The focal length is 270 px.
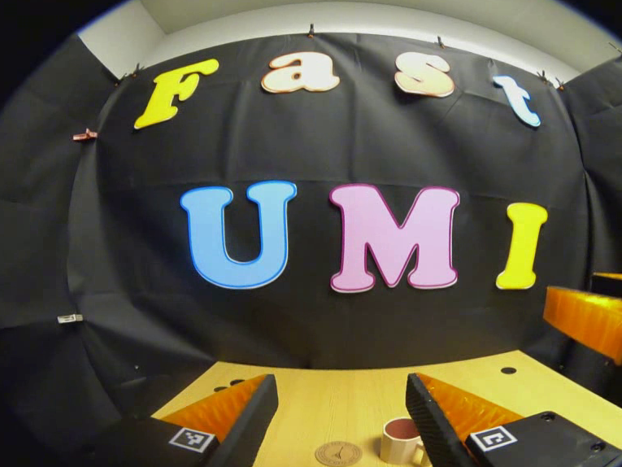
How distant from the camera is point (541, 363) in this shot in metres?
0.573

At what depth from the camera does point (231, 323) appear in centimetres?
72.7

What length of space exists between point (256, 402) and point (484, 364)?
0.903 m

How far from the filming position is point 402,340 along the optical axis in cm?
67.3

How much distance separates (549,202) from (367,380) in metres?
0.895

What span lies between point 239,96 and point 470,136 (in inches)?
28.02

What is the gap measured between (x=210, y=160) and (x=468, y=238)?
0.776 m

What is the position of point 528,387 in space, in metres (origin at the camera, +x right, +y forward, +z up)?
(0.617, 0.414, -0.486)

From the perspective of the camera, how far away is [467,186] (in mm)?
632

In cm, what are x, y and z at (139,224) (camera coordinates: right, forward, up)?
(-54.8, 70.1, 4.8)

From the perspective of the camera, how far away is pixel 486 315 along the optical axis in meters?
0.638

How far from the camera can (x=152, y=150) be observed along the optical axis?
70.8 cm

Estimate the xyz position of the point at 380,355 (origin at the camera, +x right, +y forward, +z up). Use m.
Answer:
(0.208, 0.691, -0.422)

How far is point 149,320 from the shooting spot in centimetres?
68.7

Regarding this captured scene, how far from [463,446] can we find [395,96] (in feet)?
2.788

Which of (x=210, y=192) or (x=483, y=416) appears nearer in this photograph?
(x=483, y=416)

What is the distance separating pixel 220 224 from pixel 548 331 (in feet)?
3.946

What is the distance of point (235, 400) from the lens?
0.320 feet

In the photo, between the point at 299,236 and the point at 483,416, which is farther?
the point at 299,236

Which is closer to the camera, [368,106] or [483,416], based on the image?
[483,416]

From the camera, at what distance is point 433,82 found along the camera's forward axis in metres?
0.641
